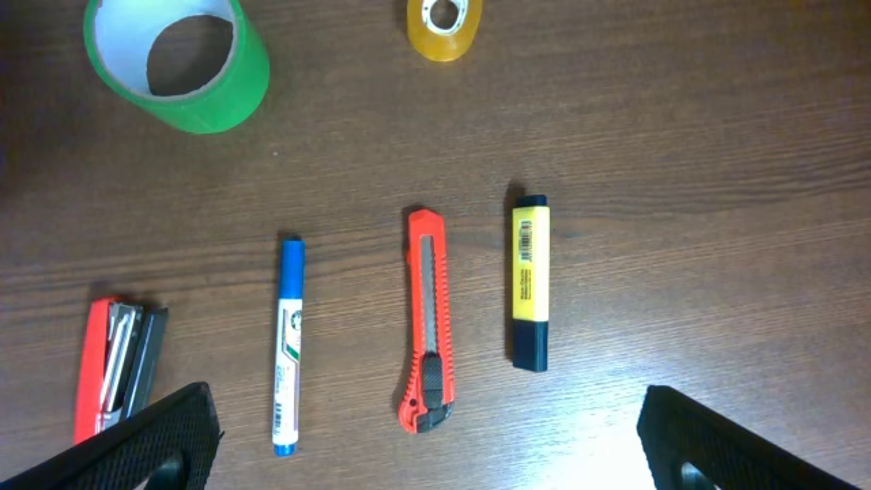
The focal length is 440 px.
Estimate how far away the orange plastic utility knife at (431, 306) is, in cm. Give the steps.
Physical span ~ 14.3 cm
Opposite edges: (425, 430), (436, 214)
Span in the image = sqrt((436 - 425)**2 + (430 - 214)**2) = 216 px
Distance = focal length * physical span / span in the image = 440 * 14.3 / 216 = 29.1 cm
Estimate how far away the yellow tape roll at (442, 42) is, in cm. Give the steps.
Physical span ~ 4.6 cm
Opposite edges: (407, 30), (475, 30)
Span in the image = 475 - 407 = 68 px
Distance = focal length * physical span / span in the image = 440 * 4.6 / 68 = 29.8 cm
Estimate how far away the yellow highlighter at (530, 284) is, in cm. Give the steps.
Physical span ~ 11.6 cm
Opposite edges: (530, 196), (530, 370)
Span in the image = 370 - 196 = 174 px
Distance = focal length * physical span / span in the image = 440 * 11.6 / 174 = 29.3 cm
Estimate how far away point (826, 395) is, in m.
0.323
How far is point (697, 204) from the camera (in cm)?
32.3
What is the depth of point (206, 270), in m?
0.295
